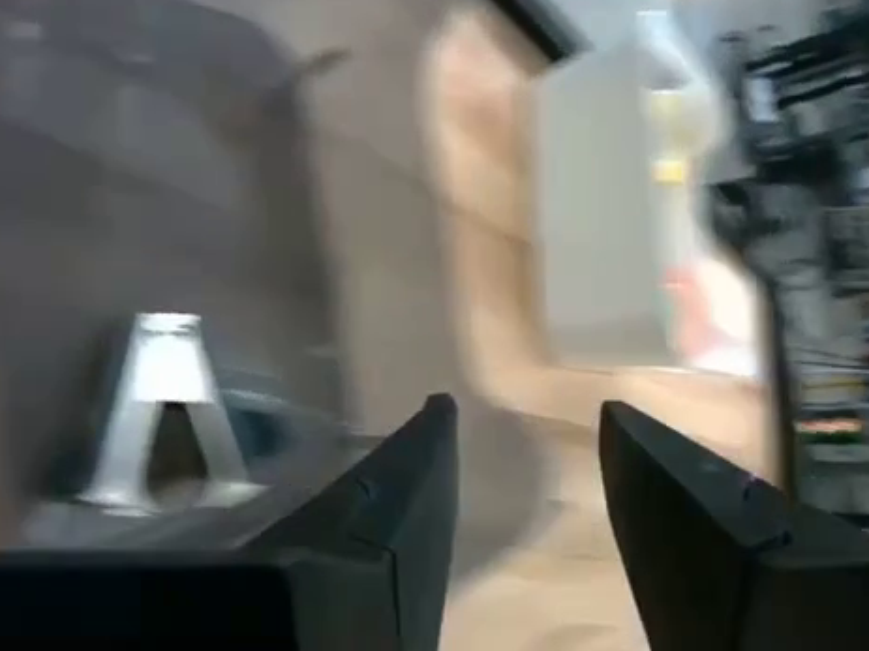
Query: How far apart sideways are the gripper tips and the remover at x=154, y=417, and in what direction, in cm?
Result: 9.6 cm left, approximately.
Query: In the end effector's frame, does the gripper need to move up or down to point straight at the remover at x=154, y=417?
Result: You'd move down.
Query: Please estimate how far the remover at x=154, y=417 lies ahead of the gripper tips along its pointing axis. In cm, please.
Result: Approximately 4.6 cm.
